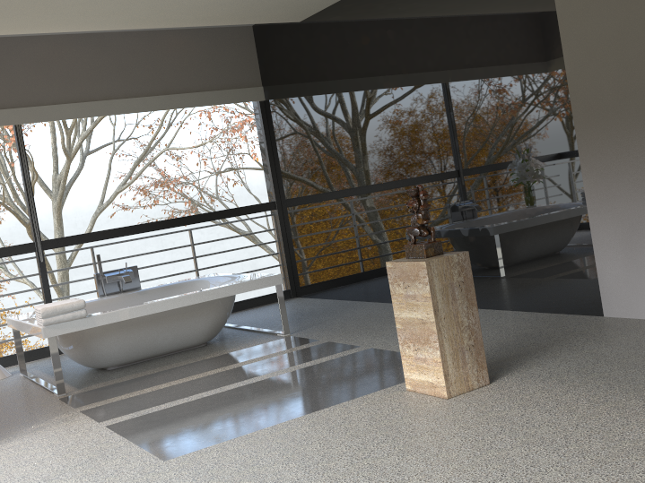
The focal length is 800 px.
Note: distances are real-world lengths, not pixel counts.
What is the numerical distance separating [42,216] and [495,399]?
6.42m

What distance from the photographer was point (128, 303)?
6.93 meters

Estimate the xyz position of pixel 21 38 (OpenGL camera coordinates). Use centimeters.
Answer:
(-281, 189, -723)

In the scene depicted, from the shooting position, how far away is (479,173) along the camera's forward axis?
607cm

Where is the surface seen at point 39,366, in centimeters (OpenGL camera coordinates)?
(-247, -110, -687)

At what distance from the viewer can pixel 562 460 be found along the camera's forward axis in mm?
3017

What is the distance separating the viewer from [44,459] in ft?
13.3

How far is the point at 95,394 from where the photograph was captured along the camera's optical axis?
5.39 metres

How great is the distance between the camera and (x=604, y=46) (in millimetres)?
4972

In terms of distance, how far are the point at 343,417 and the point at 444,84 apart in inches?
125

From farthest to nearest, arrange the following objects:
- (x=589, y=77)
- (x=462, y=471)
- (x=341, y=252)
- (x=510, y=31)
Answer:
1. (x=341, y=252)
2. (x=510, y=31)
3. (x=589, y=77)
4. (x=462, y=471)

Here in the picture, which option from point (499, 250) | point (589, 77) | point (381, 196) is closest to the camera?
point (589, 77)

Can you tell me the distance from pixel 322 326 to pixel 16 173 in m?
4.32

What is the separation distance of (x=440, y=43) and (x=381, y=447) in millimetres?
3686

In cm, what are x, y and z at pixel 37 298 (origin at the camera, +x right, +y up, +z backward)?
(-315, -63, -864)

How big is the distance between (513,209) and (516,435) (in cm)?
276

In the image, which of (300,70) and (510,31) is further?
(300,70)

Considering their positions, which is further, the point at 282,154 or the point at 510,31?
the point at 282,154

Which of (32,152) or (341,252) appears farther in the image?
(32,152)

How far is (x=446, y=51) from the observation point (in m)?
6.12

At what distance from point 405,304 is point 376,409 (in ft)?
1.82

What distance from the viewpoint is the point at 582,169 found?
5.28 metres

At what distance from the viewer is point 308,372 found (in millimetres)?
5073
